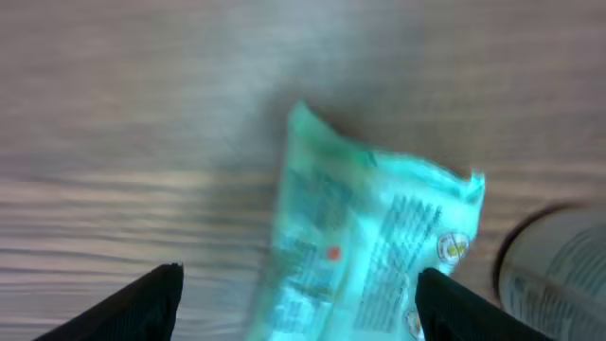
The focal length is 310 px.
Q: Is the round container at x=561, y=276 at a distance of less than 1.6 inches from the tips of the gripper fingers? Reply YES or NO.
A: NO
